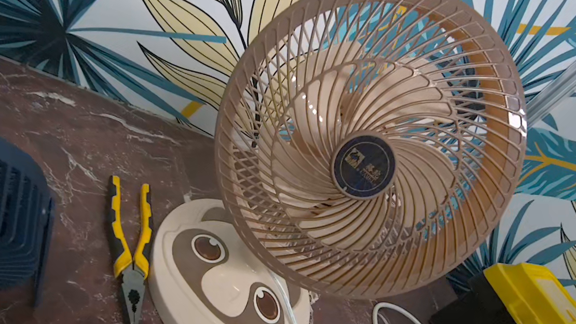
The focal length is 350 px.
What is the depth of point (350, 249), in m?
0.318
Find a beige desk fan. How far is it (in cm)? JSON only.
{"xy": [371, 135], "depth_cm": 29.1}
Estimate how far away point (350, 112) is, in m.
0.288
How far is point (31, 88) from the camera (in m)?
0.451
